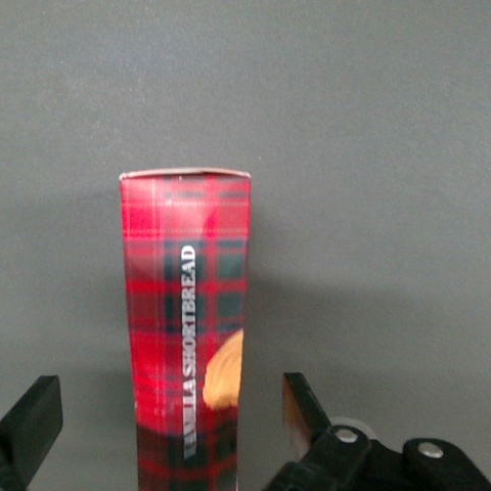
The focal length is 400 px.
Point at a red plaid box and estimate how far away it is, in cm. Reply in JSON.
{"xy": [185, 215], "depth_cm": 12.1}
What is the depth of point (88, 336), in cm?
23.3
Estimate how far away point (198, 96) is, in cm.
21.4
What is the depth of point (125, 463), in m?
0.24
